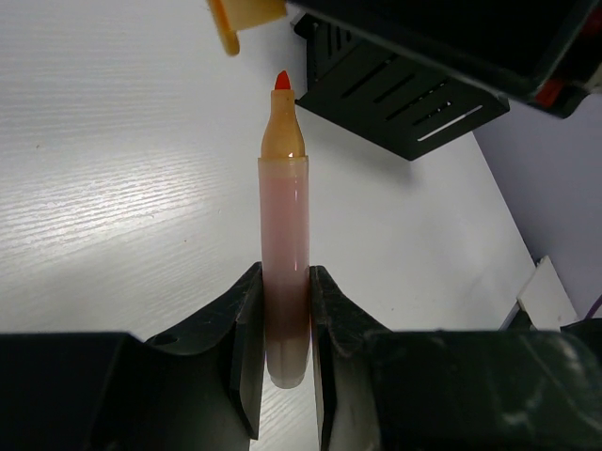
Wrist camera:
In camera coordinates, the spot at (x=39, y=254) has a depth of 0.199 meters.
Measured in 3D, the distance from the spot at (x=384, y=208) to the spot at (x=376, y=74) is 0.143 meters.
Taking depth into account, the spot at (x=451, y=209) and the spot at (x=94, y=257) are 0.446 meters apart.
